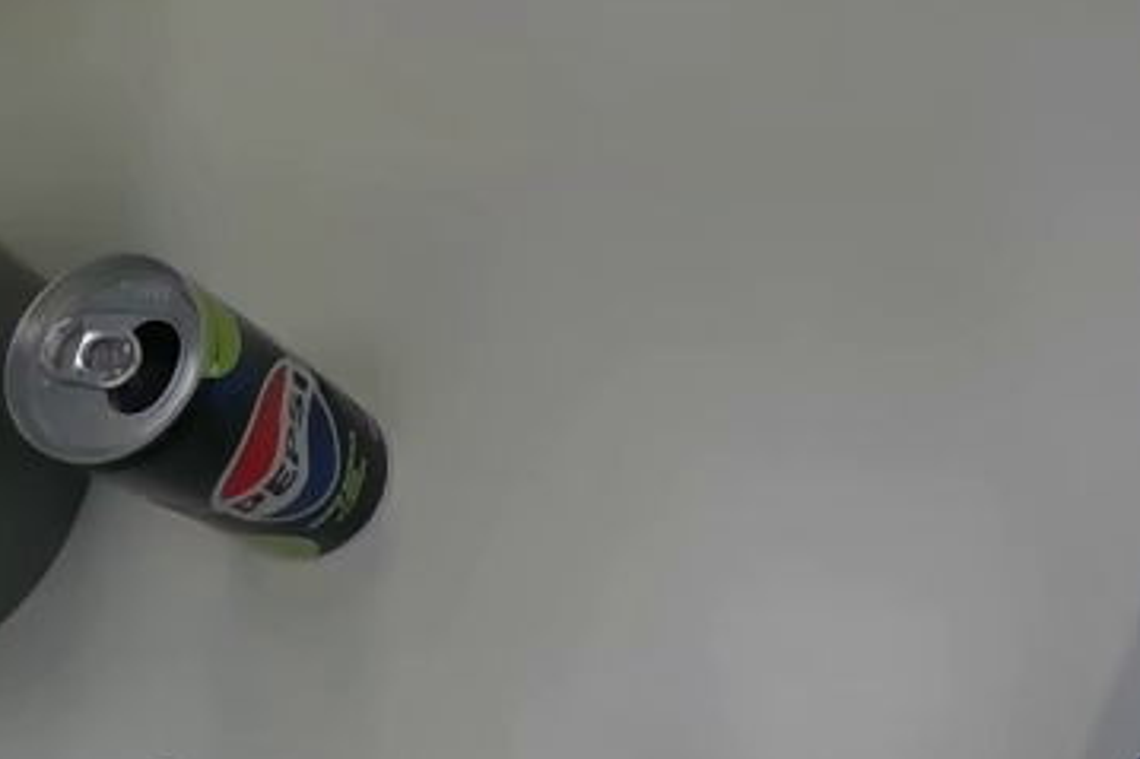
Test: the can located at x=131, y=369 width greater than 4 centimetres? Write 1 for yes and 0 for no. 1
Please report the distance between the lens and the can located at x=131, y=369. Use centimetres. 28.8
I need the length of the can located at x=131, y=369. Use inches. 4.3
